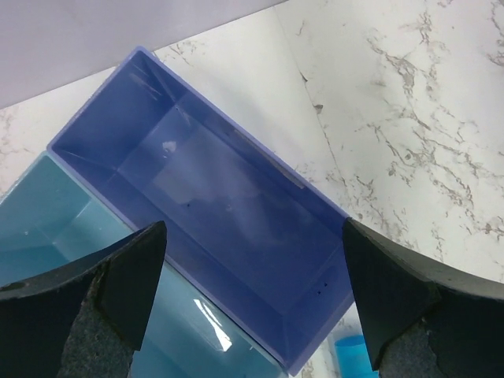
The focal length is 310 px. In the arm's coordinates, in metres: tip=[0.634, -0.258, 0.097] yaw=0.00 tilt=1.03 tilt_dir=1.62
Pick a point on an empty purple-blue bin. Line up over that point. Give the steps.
Empty purple-blue bin: pixel (229, 205)
Going straight down, the gripper lands at: (262, 231)
Gap right in the picture ≈ -0.024 m
Gap up in the picture ≈ 0.019 m
Picture right, in the arm's axes = (cos(yaw), sin(yaw)) = (cos(0.00), sin(0.00)) = (1.000, 0.000)
Picture up, in the arm's axes = (-sin(yaw), cos(yaw)) = (0.000, 1.000)
Move = gap right · picture right + gap up · picture up = -0.024 · (1.000, 0.000) + 0.019 · (0.000, 1.000) = (-0.024, 0.019) m
Target = tip + move = (0.634, -0.258) + (-0.024, 0.019) = (0.610, -0.239) m
Distance to move = √((-0.024)² + 0.019²) = 0.031 m
Lined up already (within 0.02 m)? 0.031 ≥ 0.02, so no
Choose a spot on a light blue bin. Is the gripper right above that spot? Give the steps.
Light blue bin: pixel (64, 237)
Going straight down, the gripper lands at: (262, 231)
Gap right in the picture ≈ -0.146 m
Gap up in the picture ≈ -0.003 m
Picture right, in the arm's axes = (cos(yaw), sin(yaw)) = (cos(0.00), sin(0.00)) = (1.000, 0.000)
Picture up, in the arm's axes = (-sin(yaw), cos(yaw)) = (0.000, 1.000)
Move = gap right · picture right + gap up · picture up = -0.146 · (1.000, 0.000) + (-0.003) · (0.000, 1.000) = (-0.146, -0.003) m
Target = tip + move = (0.634, -0.258) + (-0.146, -0.003) = (0.488, -0.261) m
Distance to move = √((-0.146)² + (-0.003)²) = 0.146 m
Lined up (within 0.02 m)? 0.146 ≥ 0.02, so no
